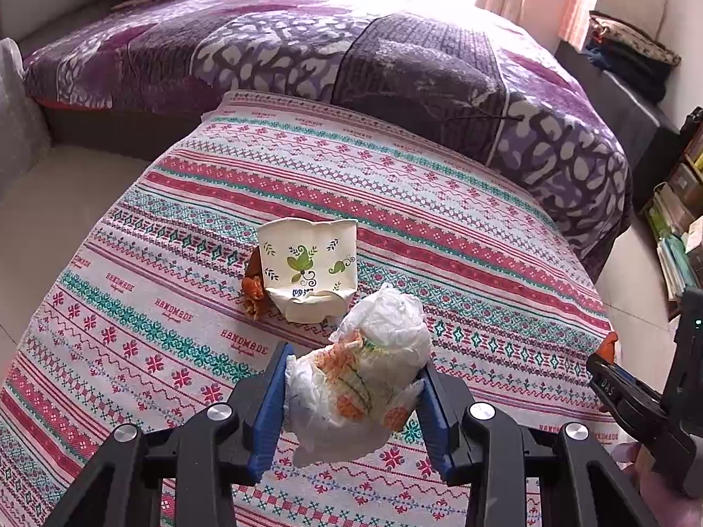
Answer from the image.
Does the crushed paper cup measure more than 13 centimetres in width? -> No.
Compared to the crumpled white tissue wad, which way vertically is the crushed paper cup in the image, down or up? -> Up.
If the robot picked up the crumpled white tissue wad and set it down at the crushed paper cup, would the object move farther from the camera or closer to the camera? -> Farther.
